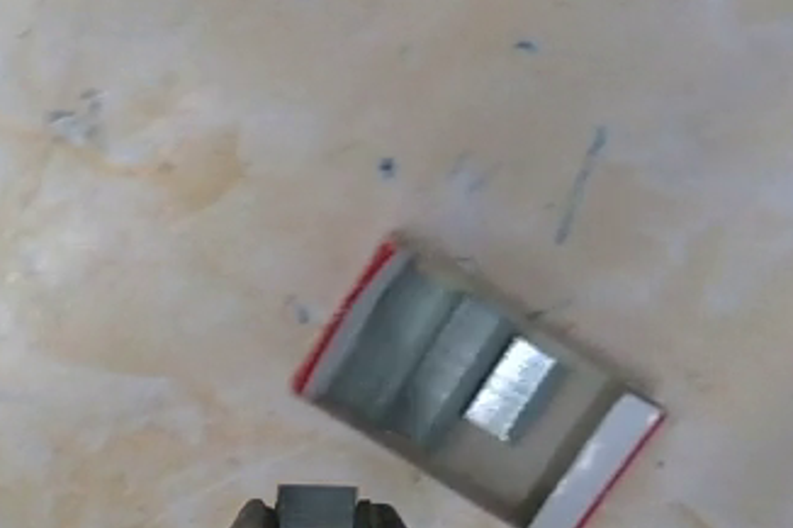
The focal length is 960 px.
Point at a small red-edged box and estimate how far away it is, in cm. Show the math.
Pixel: (431, 363)
Edges: (342, 306), (611, 485)
Apparent span = sqrt((611 - 342)^2 + (485 - 306)^2) = 323 px
Actual span: about 7.0 cm
Distance from the camera = focal length * actual span / apparent span = 960 * 7.0 / 323 = 20.8 cm
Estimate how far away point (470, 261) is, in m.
0.196
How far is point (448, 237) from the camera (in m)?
0.194
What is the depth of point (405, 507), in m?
0.208
